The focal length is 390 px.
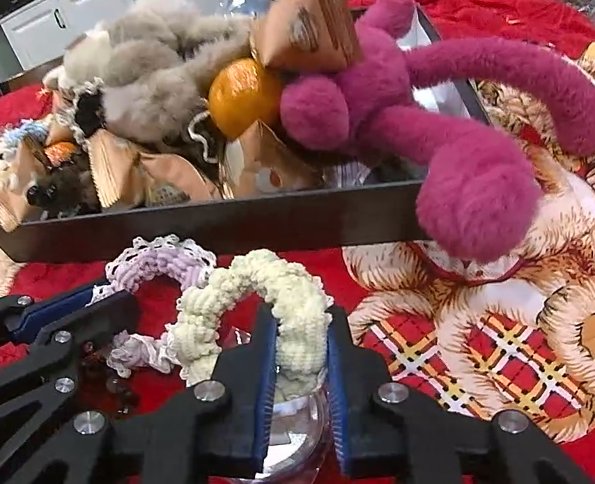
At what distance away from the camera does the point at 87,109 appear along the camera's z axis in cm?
20.5

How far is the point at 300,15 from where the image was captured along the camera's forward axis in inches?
5.87

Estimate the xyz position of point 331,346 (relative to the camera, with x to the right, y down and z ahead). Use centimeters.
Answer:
(0.9, 2.8, 10.3)

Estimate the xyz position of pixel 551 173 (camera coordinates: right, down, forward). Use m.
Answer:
(0.145, -0.036, 0.188)

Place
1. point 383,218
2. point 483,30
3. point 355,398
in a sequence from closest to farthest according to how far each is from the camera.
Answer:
point 355,398, point 383,218, point 483,30

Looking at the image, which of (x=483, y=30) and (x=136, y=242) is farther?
(x=483, y=30)

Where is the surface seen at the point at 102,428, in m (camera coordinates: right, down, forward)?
(-0.038, 0.038, 0.065)

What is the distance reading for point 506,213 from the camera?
4.10 inches

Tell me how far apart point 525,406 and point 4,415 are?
0.18m

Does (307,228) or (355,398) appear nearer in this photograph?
(355,398)

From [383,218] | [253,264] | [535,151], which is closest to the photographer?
[253,264]

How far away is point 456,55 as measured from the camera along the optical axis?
180 mm

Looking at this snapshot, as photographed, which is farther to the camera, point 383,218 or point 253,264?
point 383,218

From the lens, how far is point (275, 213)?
169 mm

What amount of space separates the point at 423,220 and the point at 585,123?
5.46 inches

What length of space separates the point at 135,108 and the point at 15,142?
12.9 centimetres

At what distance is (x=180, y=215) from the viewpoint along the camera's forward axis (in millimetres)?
173

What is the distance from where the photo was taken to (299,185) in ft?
0.61

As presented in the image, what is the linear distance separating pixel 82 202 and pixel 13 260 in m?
0.08

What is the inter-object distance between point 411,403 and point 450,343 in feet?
0.27

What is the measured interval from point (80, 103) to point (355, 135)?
165mm

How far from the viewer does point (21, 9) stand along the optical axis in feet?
4.29

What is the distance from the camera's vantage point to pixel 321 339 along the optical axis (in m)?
0.12
